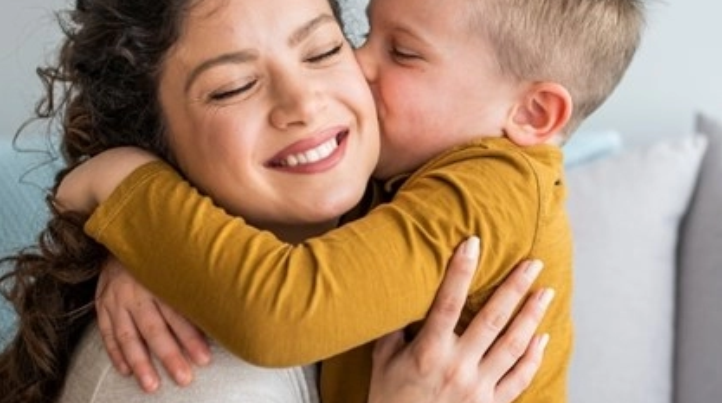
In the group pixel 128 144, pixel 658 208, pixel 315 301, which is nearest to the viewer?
pixel 315 301

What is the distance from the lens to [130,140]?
1357 mm

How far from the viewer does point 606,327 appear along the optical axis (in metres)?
2.03

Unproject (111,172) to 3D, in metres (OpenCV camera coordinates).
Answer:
(-0.25, -0.03, 1.27)

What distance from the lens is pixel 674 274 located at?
82.8 inches

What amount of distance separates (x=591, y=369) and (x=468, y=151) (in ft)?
2.68

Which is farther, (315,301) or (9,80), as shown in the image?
(9,80)

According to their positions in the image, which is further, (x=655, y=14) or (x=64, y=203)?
(x=655, y=14)

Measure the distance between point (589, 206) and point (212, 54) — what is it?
1.00 metres

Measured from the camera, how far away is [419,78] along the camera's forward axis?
4.48ft

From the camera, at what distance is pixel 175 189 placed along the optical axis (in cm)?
122

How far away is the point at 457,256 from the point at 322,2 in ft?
1.02

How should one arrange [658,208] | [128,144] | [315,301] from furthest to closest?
[658,208]
[128,144]
[315,301]

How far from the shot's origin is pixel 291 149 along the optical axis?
1246 mm

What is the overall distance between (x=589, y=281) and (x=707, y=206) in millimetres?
242

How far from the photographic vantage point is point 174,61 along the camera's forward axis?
49.8 inches

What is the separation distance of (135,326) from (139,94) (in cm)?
25

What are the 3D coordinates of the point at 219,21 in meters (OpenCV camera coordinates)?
(-0.14, -0.17, 1.24)

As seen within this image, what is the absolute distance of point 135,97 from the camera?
52.2 inches

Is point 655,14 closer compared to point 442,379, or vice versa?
point 442,379

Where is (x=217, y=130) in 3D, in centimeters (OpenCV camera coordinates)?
(-14, -7, 125)

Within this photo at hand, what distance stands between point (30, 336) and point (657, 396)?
1.11m

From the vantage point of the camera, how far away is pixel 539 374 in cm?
133
